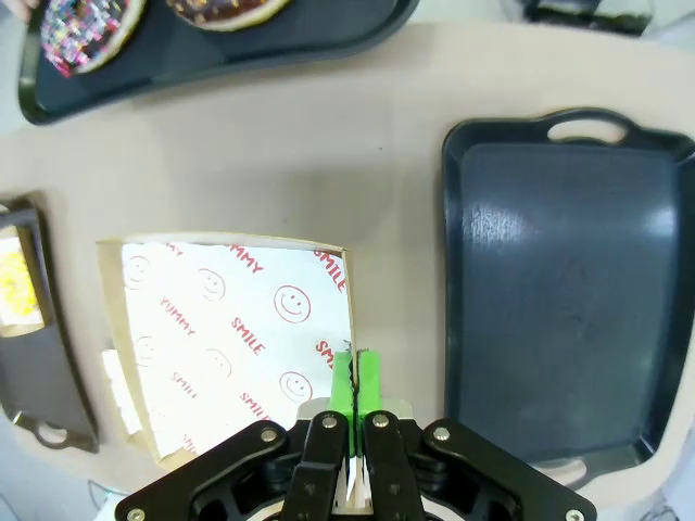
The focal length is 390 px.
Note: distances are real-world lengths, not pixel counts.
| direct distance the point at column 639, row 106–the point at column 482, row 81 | 17.1 cm. |
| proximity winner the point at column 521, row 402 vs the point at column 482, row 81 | The point at column 482, row 81. |
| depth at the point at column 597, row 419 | 36.9 cm. |
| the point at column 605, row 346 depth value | 34.9 cm. |
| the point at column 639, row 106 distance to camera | 29.4 cm. |
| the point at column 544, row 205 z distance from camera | 32.9 cm. |
